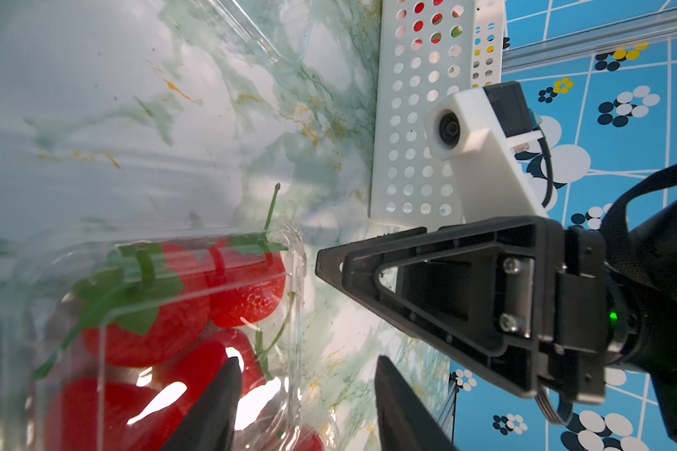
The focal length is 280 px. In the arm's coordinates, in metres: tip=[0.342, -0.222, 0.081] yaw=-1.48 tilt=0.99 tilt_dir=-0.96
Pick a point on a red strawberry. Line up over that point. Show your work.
Red strawberry: pixel (131, 442)
Where the gripper would land: (226, 335)
Gap right in the picture ≈ -0.038 m
Gap up in the picture ≈ -0.021 m
Picture right, in the arm's axes = (cos(yaw), sin(yaw)) = (cos(-1.48), sin(-1.48)) = (0.091, -0.996)
Picture up, in the arm's axes = (-sin(yaw), cos(yaw)) = (0.996, 0.091)
Move = gap right * picture right + gap up * picture up = -0.038 * (0.091, -0.996) + (-0.021) * (0.996, 0.091) = (-0.024, 0.036) m
Goal = tip + move = (0.342, -0.222) + (-0.024, 0.036) = (0.318, -0.186) m
Length of the move = sqrt((-0.024)^2 + 0.036^2) = 0.043 m
Lined up to begin with (within 0.02 m)? 0.043 >= 0.02, so no
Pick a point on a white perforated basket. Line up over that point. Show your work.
White perforated basket: pixel (441, 40)
Where the gripper would land: (226, 335)
Gap right in the picture ≈ 0.180 m
Gap up in the picture ≈ 0.178 m
Picture right, in the arm's axes = (cos(yaw), sin(yaw)) = (cos(-1.48), sin(-1.48)) = (0.091, -0.996)
Picture up, in the arm's axes = (-sin(yaw), cos(yaw)) = (0.996, 0.091)
Move = gap right * picture right + gap up * picture up = 0.180 * (0.091, -0.996) + 0.178 * (0.996, 0.091) = (0.194, -0.163) m
Goal = tip + move = (0.342, -0.222) + (0.194, -0.163) = (0.536, -0.385) m
Length of the move = sqrt(0.194^2 + (-0.163)^2) = 0.253 m
Lined up to begin with (within 0.02 m)? 0.253 >= 0.02, so no
